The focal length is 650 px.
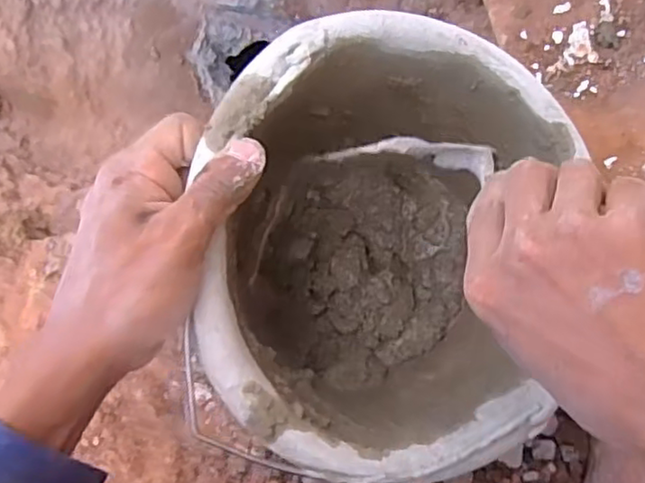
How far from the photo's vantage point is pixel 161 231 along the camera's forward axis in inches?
11.99

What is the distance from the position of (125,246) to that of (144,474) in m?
0.374

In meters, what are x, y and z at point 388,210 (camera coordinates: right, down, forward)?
(0.056, -0.026, 0.505)

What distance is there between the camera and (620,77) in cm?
54.9

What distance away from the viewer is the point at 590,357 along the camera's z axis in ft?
0.744

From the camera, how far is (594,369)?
226 millimetres

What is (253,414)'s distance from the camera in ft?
1.102

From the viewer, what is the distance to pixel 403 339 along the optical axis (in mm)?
470

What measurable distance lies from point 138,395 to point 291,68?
383mm

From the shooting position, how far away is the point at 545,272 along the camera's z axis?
0.765ft

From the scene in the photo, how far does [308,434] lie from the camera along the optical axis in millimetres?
346

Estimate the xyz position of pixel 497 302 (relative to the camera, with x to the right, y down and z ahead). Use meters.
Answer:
(0.070, 0.023, 0.247)

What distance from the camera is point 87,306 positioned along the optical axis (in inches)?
12.13

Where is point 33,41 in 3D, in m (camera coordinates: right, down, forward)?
(-0.388, -0.284, 0.970)
